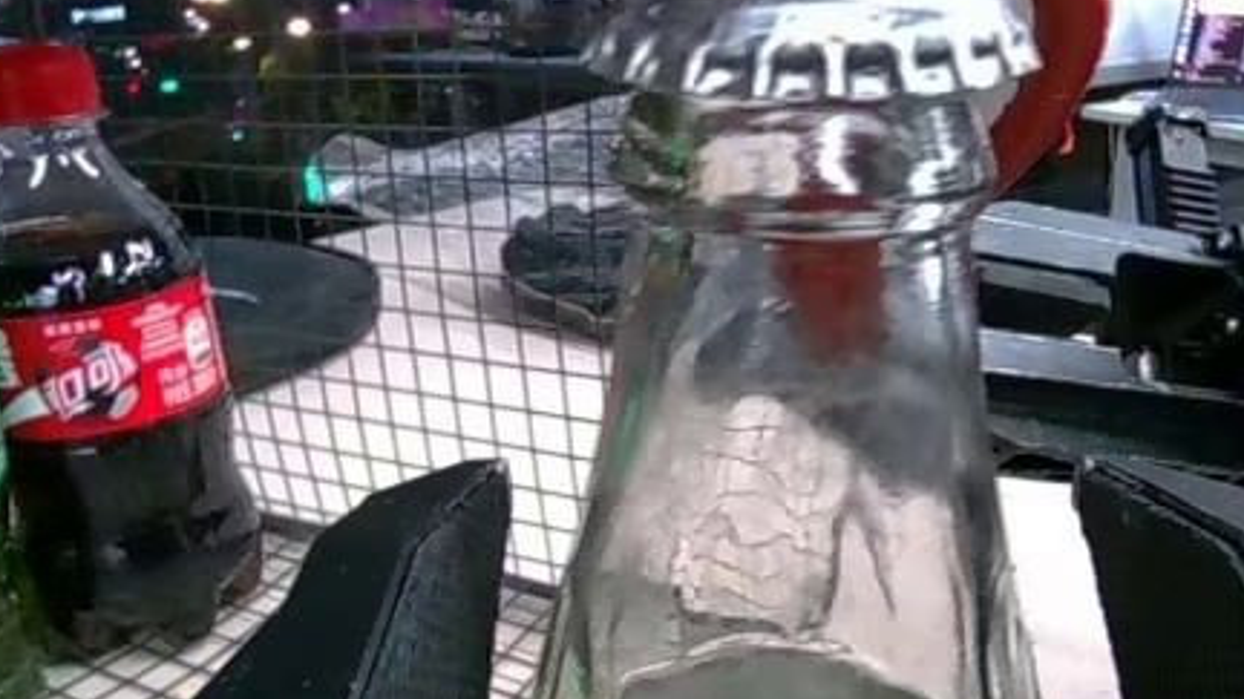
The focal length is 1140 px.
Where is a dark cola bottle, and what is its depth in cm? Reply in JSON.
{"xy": [76, 268], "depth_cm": 27.1}
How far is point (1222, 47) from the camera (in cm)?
143.8
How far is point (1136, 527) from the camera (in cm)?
9.3
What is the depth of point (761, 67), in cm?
7.2
